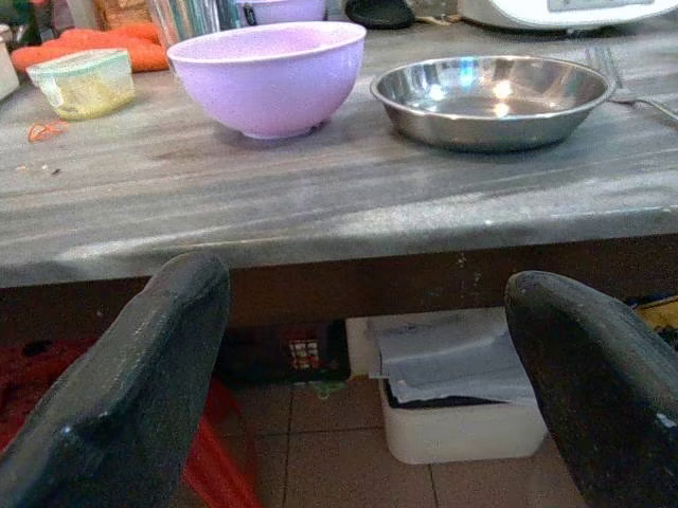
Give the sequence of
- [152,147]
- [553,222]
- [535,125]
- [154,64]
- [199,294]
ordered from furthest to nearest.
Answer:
[154,64]
[152,147]
[535,125]
[553,222]
[199,294]

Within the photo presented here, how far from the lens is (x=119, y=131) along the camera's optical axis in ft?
1.168

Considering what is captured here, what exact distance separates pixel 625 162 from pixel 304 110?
191mm

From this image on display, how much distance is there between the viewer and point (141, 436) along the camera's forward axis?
6.1 centimetres

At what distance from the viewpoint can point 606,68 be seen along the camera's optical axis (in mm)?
332

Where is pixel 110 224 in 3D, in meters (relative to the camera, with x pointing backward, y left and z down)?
(-0.232, 0.125, -0.015)

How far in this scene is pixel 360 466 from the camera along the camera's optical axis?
0.849 meters

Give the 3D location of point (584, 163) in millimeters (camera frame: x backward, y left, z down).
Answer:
(-240, -135, -50)

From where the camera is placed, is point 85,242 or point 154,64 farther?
point 154,64

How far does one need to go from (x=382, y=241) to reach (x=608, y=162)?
0.459 ft

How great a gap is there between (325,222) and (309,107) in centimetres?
10.6

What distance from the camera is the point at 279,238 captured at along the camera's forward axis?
20.5 cm

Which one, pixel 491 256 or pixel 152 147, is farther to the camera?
pixel 152 147

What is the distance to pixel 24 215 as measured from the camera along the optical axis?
25.0 centimetres

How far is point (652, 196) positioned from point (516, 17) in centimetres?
38.1

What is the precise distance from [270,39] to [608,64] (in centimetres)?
27.2

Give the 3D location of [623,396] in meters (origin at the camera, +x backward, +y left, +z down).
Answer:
(-0.062, -0.041, 0.021)

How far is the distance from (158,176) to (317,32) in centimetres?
17.0

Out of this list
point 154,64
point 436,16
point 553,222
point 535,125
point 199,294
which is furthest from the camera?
point 436,16

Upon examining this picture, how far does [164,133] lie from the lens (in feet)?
1.114

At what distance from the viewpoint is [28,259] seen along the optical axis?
21.4 cm

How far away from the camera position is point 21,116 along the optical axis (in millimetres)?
412

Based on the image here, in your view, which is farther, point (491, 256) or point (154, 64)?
point (154, 64)
